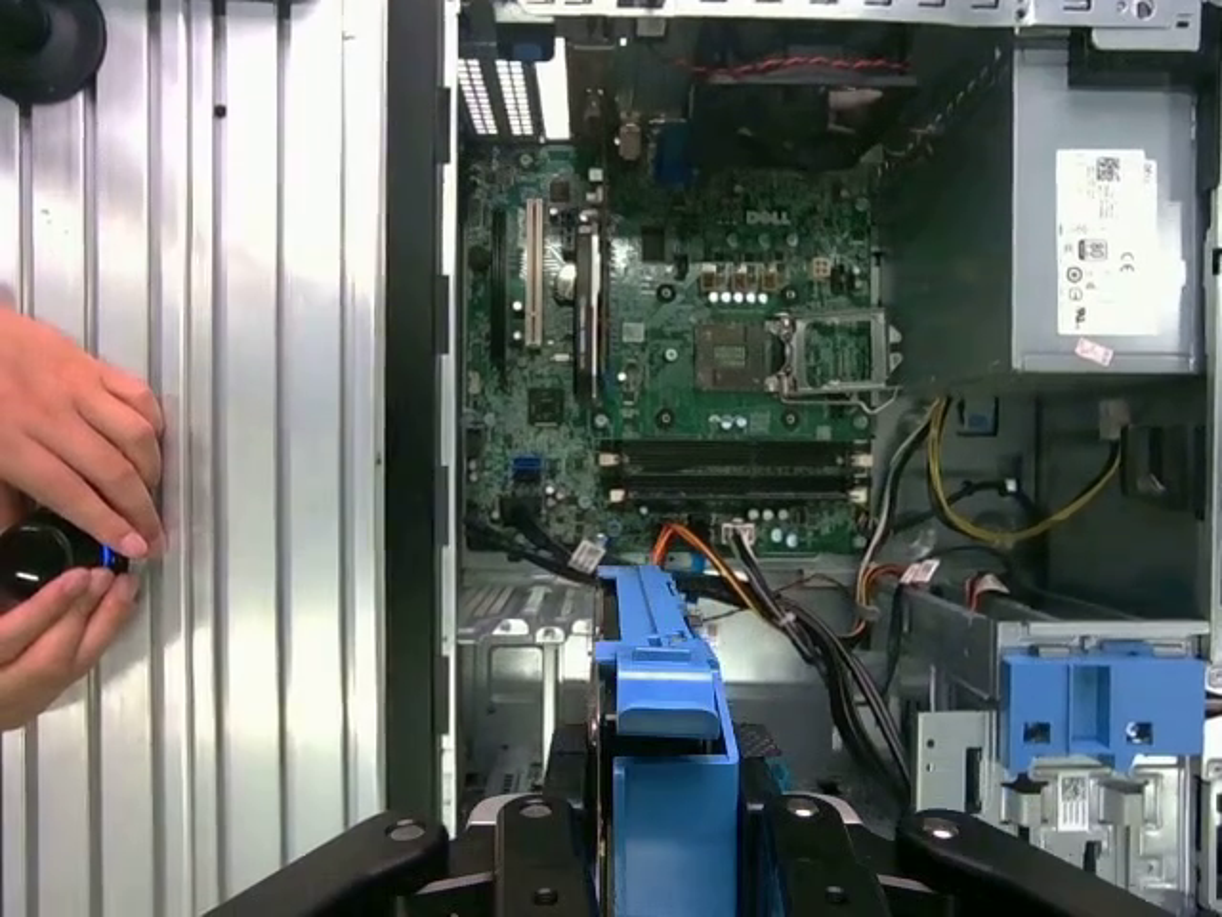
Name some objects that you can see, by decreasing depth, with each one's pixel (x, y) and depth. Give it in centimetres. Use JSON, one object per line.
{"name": "black round object", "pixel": [52, 71], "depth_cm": 46.0}
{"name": "green computer motherboard", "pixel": [642, 354], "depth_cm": 45.5}
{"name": "black round object", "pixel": [480, 260], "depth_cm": 44.9}
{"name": "yellow cable", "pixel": [1003, 539], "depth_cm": 41.1}
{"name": "black cable bundle", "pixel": [812, 637], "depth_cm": 39.9}

